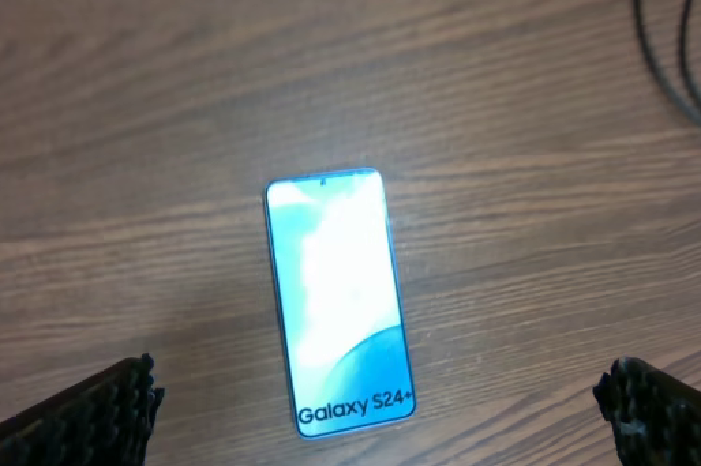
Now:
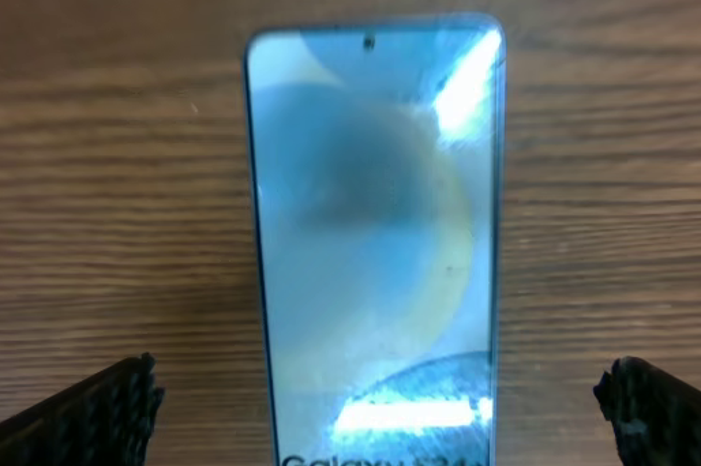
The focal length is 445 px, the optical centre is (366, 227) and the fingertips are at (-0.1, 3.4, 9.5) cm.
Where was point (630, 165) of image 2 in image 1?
[448, 226]
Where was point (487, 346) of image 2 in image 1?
[400, 322]
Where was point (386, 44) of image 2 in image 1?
[331, 183]
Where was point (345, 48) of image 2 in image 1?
[313, 186]
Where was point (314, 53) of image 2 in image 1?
[299, 189]
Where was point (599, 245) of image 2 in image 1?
[442, 265]
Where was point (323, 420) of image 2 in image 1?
[320, 380]
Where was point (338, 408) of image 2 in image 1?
[327, 372]
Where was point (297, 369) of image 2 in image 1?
[303, 351]
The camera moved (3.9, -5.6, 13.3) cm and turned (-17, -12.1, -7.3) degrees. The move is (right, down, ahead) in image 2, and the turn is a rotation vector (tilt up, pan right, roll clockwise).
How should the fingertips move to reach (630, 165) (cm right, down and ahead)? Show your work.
Match in image 1: (448, 226)
Lens distortion: small
Corrected for the turn = (448, 226) rotated by (17, 12.1, 7.3) degrees = (566, 103)
Parallax in x = 566 - 630 = -64 px
Pixels from centre = 566 - 366 = 200 px
Depth = (focal length * move right - pixels from centre * move ahead) / parallax = (445 * 3.9 - 200 * 13.3) / (-64) = (1735.5 - 2660) / (-64) = -924.5 / (-64) = 14.4 cm
Right of the camera = (x - centre x) * depth / focal length = (630 - 366) * 14.4 / 445 = 8.5 cm
Down from the camera = (y - centre y) * depth / focal length = (165 - 227) * 14.4 / 445 = -2.0 cm
Offset = (right, down, depth) - fingertips = (8.5, -2.0, 14.4) - (-0.1, 3.4, 9.5) = (8.6, -5.4, 4.9) cm
Between the fingers? no
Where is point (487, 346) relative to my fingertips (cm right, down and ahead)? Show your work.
Match in image 1: (400, 322)
Lens distortion: small
Corrected for the turn = (400, 322) rotated by (17, 12.1, 7.3) degrees = (492, 199)
Parallax in y = 199 - 346 = -147 px
Pixels from centre = 199 - 227 = -28 px
Depth = (focal length * move down - pixels from centre * move ahead) / parallax = (445 * (-5.6) - (-28) * 13.3) / (-147) = (-2492 - (-372.4)) / (-147) = -2119.6 / (-147) = 14.4 cm
Right of the camera = (x - centre x) * depth / focal length = (487 - 366) * 14.4 / 445 = 3.9 cm
Down from the camera = (y - centre y) * depth / focal length = (346 - 227) * 14.4 / 445 = 3.9 cm
Offset = (right, down, depth) - fingertips = (3.9, 3.9, 14.4) - (-0.1, 3.4, 9.5) = (4.0, 0.5, 4.9) cm
Between the fingers? no
